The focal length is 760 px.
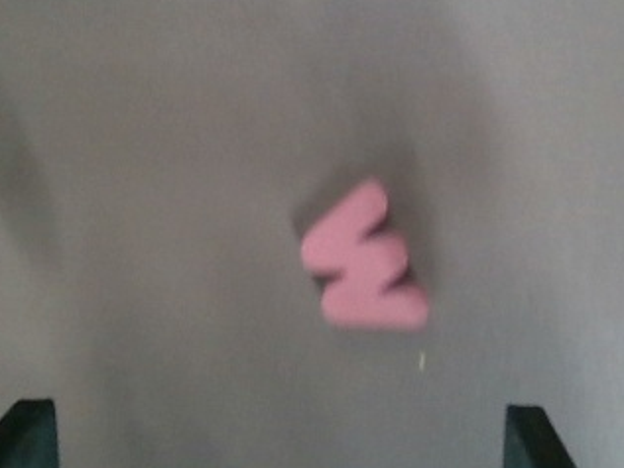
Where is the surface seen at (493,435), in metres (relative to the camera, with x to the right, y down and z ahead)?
(0.047, 0.052, 0.202)

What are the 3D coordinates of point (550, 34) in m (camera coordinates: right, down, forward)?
(0.056, -0.046, 0.172)

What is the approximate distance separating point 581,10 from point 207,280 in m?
0.112

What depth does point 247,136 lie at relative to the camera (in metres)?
0.185

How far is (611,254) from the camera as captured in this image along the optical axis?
0.610 feet

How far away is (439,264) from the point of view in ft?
0.623

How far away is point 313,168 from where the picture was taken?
18.6cm

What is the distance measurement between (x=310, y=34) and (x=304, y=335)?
0.249 feet

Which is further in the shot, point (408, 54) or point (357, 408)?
point (357, 408)

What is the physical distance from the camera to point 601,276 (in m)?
0.188

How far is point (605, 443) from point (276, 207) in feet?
0.343

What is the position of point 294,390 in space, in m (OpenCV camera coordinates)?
(-0.004, 0.040, 0.203)

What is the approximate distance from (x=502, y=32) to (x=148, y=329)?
116 millimetres

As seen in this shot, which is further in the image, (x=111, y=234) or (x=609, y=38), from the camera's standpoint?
(x=111, y=234)

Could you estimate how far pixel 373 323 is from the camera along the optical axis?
7.71 inches

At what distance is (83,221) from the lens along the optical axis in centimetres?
19.4

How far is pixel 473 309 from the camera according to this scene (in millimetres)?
193

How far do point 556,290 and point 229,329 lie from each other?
0.272ft

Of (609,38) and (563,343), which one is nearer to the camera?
(609,38)

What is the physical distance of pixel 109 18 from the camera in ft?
0.587

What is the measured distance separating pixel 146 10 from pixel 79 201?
5.1 cm
